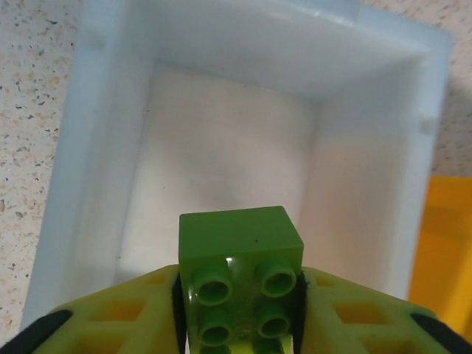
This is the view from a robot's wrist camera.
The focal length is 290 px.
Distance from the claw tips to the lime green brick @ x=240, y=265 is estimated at 23 mm.
